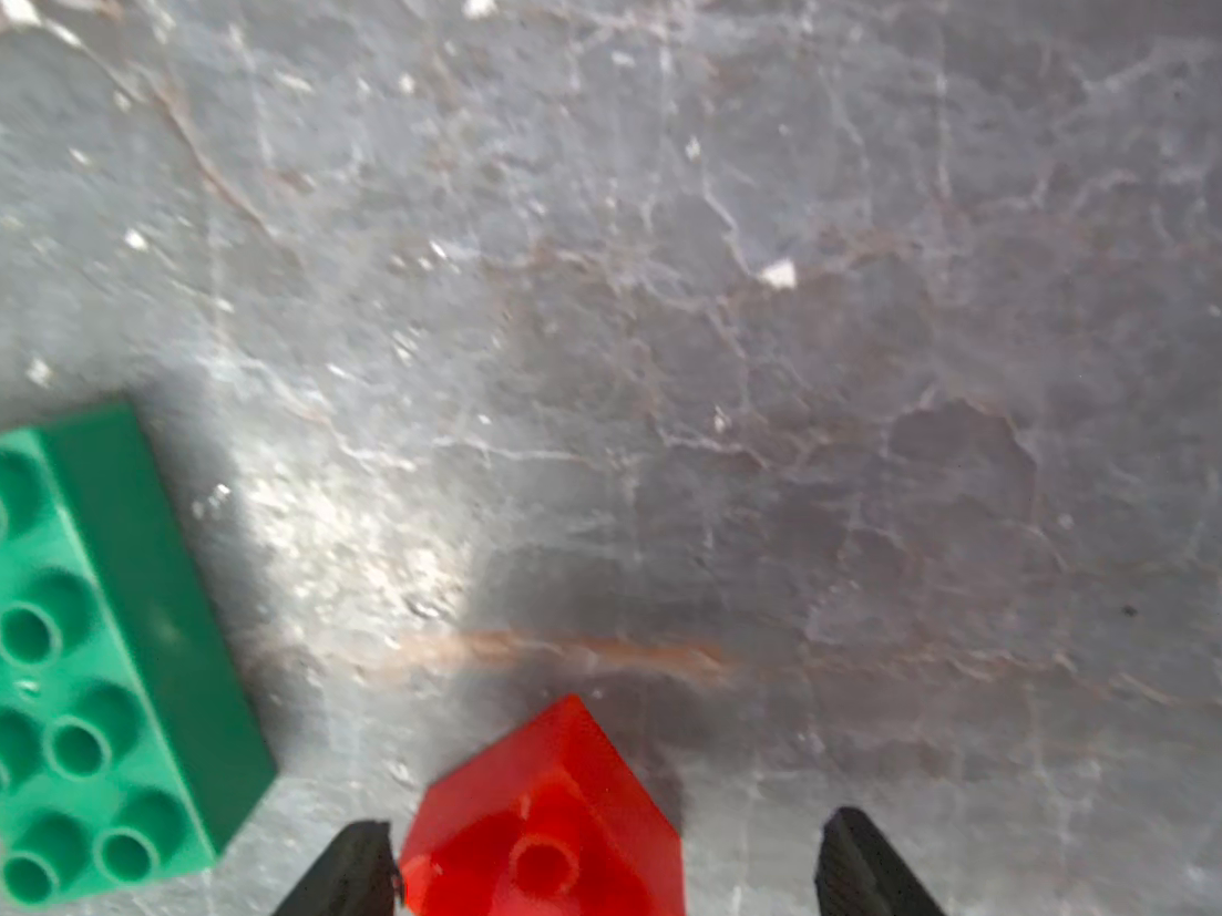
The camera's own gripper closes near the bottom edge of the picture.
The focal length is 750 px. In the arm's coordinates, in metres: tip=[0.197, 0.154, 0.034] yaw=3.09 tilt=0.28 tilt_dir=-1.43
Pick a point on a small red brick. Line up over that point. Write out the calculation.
Small red brick: at (547, 873)
Going straight down, the gripper lands at: (607, 843)
Error right in the picture ~ -0.008 m
Error up in the picture ~ -0.003 m
Picture right, in the arm's axes = (cos(yaw), sin(yaw)) = (cos(3.09), sin(3.09)) = (-0.999, 0.052)
Picture up, in the arm's axes = (-sin(yaw), cos(yaw)) = (-0.052, -0.999)
Move = error right * picture right + error up * picture up = -0.008 * (-0.999, 0.052) + (-0.003) * (-0.052, -0.999) = (0.008, 0.003) m
Goal = tip + move = (0.197, 0.154) + (0.008, 0.003) = (0.205, 0.157) m
Distance to move = sqrt(0.008**2 + 0.003**2) = 0.009 m
Lined up before moving (within 0.02 m)? 0.009 < 0.02, so yes
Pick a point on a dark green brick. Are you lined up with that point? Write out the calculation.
Dark green brick: at (58, 655)
Going straight down, the gripper lands at: (607, 843)
Error right in the picture ~ -0.071 m
Error up in the picture ~ 0.025 m
Picture right, in the arm's axes = (cos(yaw), sin(yaw)) = (cos(3.09), sin(3.09)) = (-0.999, 0.052)
Picture up, in the arm's axes = (-sin(yaw), cos(yaw)) = (-0.052, -0.999)
Move = error right * picture right + error up * picture up = -0.071 * (-0.999, 0.052) + 0.025 * (-0.052, -0.999) = (0.070, -0.029) m
Goal = tip + move = (0.197, 0.154) + (0.070, -0.029) = (0.267, 0.125) m
Distance to move = sqrt(0.070**2 + (-0.029)**2) = 0.076 m
Lined up (within 0.02 m)? 0.076 >= 0.02, so no
